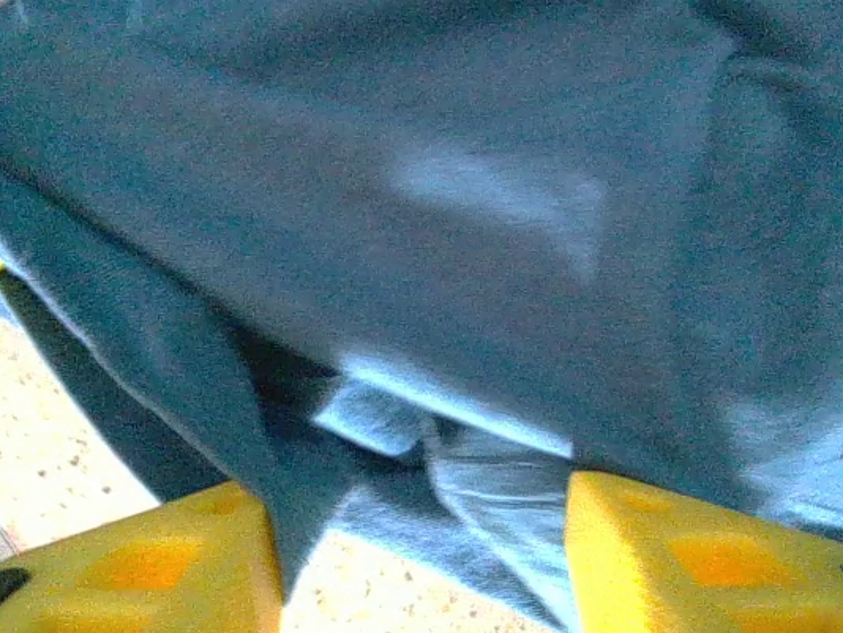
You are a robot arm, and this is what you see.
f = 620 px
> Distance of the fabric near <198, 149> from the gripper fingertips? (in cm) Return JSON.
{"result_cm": 6.9}
